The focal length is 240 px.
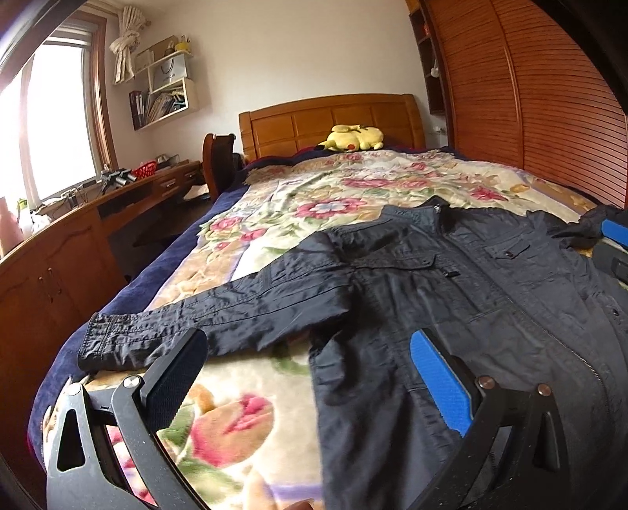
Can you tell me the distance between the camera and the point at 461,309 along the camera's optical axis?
243 mm

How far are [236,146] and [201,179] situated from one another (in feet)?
1.229

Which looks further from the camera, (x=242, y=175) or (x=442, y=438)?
(x=242, y=175)

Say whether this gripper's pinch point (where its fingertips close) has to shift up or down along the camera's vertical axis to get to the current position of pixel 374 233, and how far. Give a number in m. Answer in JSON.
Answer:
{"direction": "up", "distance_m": 0.090}

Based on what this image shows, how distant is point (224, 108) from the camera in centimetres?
155.7

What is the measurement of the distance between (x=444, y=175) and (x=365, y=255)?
30.24 inches

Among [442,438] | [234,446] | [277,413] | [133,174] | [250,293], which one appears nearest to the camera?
[442,438]

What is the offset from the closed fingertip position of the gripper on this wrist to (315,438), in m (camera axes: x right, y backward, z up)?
(0.006, -0.023, -0.101)

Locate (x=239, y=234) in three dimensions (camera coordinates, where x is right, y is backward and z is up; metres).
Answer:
(-0.180, -0.616, 0.076)

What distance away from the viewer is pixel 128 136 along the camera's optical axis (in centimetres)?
128.8

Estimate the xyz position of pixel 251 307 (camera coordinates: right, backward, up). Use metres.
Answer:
(-0.075, -0.310, -0.058)

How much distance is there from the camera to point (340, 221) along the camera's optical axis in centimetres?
56.3

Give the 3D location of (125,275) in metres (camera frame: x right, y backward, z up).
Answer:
(-0.920, -0.969, -0.059)

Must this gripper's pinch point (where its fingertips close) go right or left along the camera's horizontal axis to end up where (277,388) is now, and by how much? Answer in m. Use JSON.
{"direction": "left", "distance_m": 0.029}

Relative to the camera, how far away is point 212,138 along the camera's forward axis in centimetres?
98.6

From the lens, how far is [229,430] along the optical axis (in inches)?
6.49

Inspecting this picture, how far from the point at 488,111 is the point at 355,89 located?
1044mm

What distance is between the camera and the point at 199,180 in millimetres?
1641

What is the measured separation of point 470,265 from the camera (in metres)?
0.316

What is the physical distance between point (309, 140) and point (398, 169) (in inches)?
32.08

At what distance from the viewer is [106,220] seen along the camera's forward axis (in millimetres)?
786

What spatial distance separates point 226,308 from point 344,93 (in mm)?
1875

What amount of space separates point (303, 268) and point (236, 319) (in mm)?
116

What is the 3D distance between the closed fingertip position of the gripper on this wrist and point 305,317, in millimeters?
131

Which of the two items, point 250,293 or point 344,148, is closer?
point 250,293

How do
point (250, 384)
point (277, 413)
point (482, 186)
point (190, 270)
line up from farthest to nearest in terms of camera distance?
point (482, 186), point (190, 270), point (250, 384), point (277, 413)
